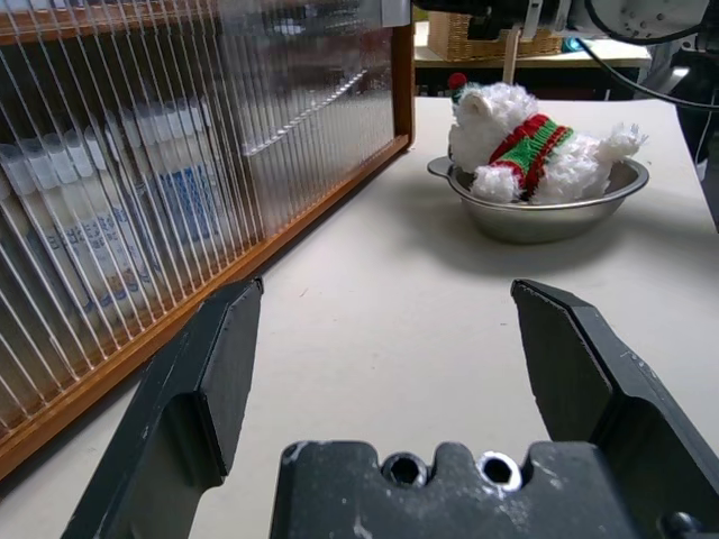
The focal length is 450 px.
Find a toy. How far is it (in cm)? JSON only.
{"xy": [522, 157], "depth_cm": 31.7}
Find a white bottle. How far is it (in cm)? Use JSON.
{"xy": [11, 156], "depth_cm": 16.9}
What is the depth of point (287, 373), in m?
0.231
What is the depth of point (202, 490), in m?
0.076
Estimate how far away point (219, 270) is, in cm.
27.8
